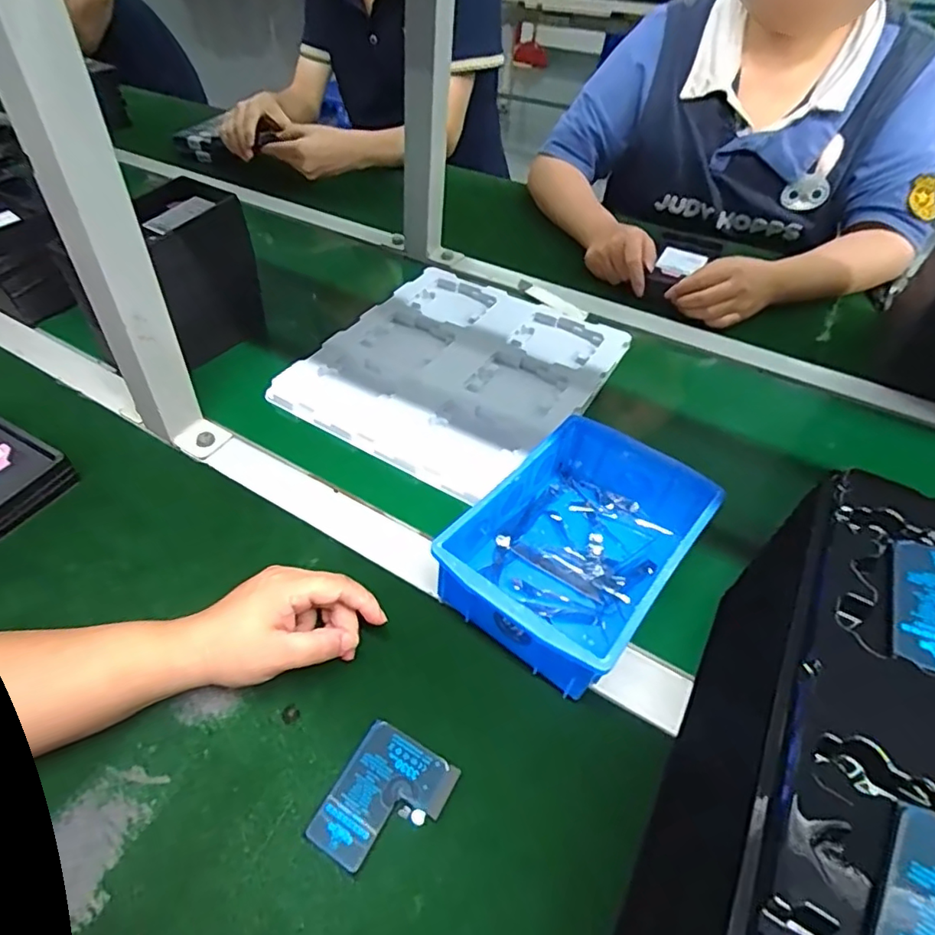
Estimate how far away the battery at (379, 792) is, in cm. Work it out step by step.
Opposite edges: (423, 746), (344, 870)
Actual size: about 8.6 cm
Apparent size = sqrt((423 - 344)^2 + (870 - 746)^2) = 147 px
Focal length: about 560 px
Depth = focal length * actual size / apparent size = 560 * 8.6 / 147 = 32.8 cm
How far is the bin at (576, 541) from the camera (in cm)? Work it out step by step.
Opposite edges: (643, 443), (493, 639)
Actual size: about 18.4 cm
Apparent size = sqrt((643 - 493)^2 + (639 - 443)^2) = 247 px
Depth = focal length * actual size / apparent size = 560 * 18.4 / 247 = 41.7 cm
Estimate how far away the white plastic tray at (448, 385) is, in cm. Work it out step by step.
Opposite edges: (266, 398), (629, 336)
Actual size: about 39.9 cm
Apparent size = sqrt((629 - 266)^2 + (398 - 336)^2) = 368 px
Depth = focal length * actual size / apparent size = 560 * 39.9 / 368 = 60.7 cm
